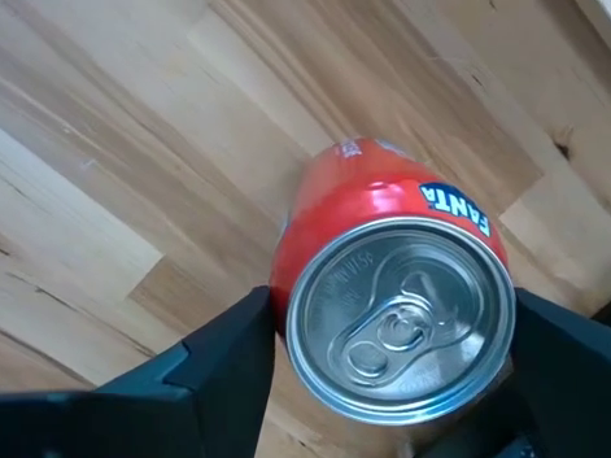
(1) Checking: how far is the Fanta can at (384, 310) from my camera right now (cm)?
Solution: 9.6 cm, roughly.
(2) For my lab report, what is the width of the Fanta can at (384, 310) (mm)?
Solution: About 57 mm across.
